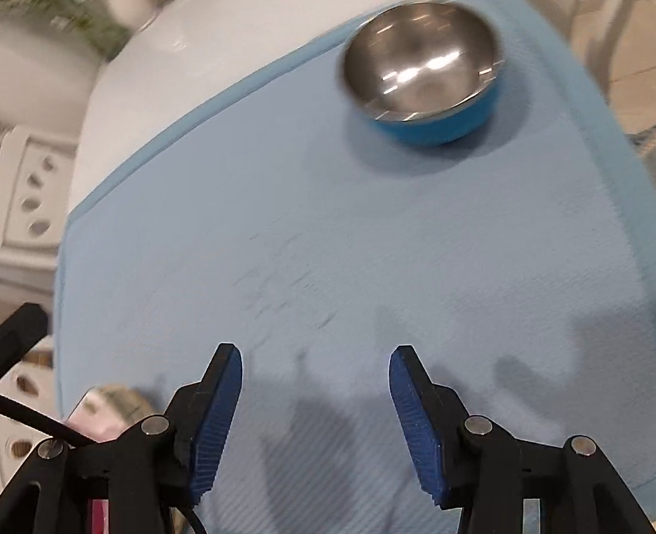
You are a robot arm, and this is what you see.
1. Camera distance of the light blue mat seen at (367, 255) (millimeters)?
276
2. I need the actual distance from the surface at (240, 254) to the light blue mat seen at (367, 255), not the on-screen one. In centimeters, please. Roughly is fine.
12
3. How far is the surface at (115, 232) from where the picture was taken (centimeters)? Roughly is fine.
45
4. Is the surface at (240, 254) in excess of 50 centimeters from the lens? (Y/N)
N.
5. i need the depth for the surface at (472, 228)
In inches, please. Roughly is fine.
10
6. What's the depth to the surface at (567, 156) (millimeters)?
219
